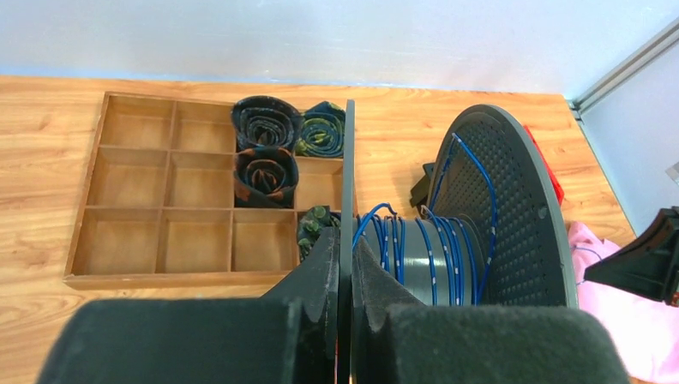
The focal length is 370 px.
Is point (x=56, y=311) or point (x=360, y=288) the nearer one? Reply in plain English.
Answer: Point (x=360, y=288) sits closer.
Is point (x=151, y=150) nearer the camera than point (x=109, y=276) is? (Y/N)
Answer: N
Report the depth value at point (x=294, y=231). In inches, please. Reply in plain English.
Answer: Estimated at 20.2in.
